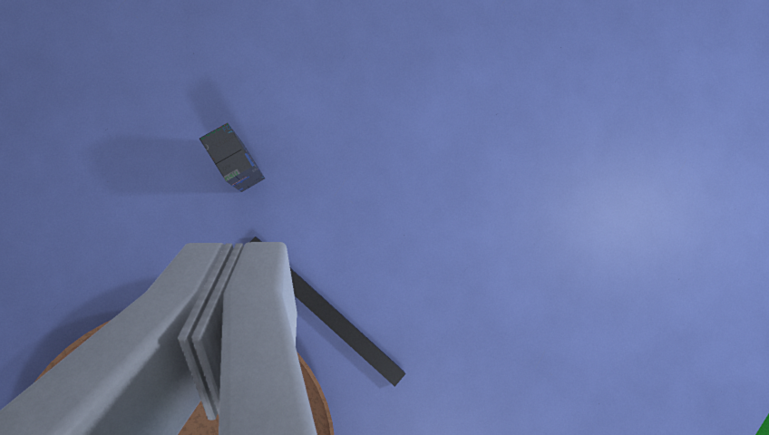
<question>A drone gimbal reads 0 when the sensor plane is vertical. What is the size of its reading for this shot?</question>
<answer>about 81 degrees</answer>
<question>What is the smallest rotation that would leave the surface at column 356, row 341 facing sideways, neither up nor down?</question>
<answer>about 90 degrees</answer>
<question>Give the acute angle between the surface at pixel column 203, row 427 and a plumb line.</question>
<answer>about 90 degrees</answer>
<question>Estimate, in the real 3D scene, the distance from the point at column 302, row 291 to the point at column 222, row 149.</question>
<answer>about 0.124 m</answer>
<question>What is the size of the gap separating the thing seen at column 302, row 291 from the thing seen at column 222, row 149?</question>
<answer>about 0.038 m</answer>
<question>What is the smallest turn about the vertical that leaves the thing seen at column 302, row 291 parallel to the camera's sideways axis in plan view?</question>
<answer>about 43 degrees</answer>
